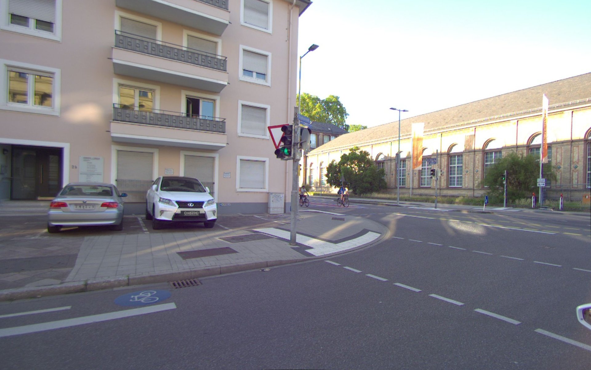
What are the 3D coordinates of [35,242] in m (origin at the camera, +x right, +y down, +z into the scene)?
(-5.88, 1.19, 6.79)

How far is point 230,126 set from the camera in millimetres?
14915

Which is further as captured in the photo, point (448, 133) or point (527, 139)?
point (448, 133)

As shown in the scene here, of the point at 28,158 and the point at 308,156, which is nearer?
the point at 28,158

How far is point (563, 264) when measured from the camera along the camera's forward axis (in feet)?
20.8

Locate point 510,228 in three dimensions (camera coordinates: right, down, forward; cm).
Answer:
(848, 158, 1206)

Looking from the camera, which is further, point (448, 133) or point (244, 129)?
point (448, 133)

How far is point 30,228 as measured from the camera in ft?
28.5

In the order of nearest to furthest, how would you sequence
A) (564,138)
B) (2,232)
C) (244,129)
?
(2,232) < (244,129) < (564,138)

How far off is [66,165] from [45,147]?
7.63 ft

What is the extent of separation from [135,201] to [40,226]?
13.1 feet

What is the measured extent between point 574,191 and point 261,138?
32.5 m

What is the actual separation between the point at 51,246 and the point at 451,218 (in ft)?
53.0

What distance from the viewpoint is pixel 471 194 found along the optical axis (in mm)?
33635

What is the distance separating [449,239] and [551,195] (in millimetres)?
30833

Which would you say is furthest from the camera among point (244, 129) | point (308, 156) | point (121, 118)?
point (308, 156)

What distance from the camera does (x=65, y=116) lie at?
11.6 meters

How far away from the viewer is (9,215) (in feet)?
35.5

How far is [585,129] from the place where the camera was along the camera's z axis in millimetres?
29450

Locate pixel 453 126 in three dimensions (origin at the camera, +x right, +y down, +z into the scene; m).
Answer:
(21.13, -7.91, 41.14)

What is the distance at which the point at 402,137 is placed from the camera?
49647 millimetres

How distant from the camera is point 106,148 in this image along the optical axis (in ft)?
40.5

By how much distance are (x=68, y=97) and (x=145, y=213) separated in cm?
522
